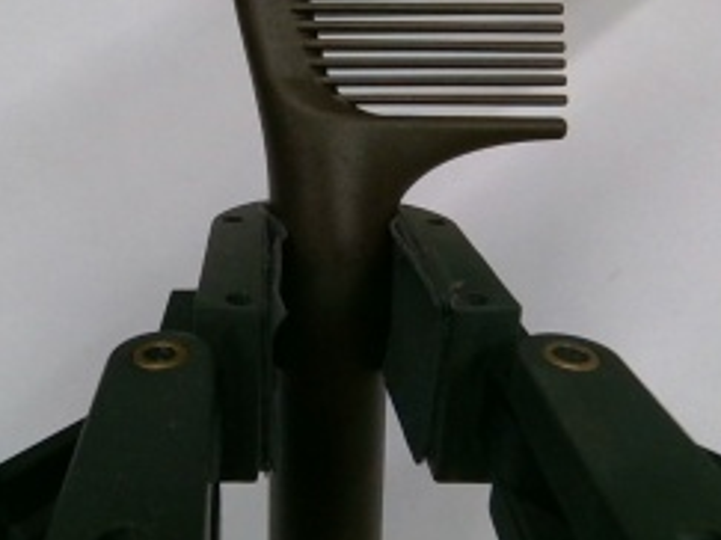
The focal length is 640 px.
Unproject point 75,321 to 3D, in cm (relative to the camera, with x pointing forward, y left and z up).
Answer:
(18.1, 8.4, -1.5)

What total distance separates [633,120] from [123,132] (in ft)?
0.570

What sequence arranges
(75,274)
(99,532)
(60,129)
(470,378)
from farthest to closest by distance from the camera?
1. (60,129)
2. (75,274)
3. (470,378)
4. (99,532)

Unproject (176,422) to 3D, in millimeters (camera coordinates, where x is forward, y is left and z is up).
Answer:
(60, 18, -15)

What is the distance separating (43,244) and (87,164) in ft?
0.103

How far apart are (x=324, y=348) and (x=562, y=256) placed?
0.127 metres

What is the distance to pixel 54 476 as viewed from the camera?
0.213 ft

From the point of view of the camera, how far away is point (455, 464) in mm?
83

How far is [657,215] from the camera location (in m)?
0.214

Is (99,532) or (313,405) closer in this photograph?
(99,532)

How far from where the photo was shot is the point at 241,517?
0.165 meters

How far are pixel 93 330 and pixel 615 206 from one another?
16.6 cm

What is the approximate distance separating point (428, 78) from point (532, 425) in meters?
0.054

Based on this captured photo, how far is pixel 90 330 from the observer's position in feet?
0.593

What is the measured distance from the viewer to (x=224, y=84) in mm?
221

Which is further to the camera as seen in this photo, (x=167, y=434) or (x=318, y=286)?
(x=318, y=286)

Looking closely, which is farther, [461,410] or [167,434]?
[461,410]

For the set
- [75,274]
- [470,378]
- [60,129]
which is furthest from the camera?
[60,129]

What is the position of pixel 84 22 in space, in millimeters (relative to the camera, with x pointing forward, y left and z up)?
(228, 104, 93)

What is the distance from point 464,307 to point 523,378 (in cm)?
1.1

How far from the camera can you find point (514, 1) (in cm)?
10.1

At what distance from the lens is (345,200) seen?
9.5cm

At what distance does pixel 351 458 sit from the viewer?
0.328 ft
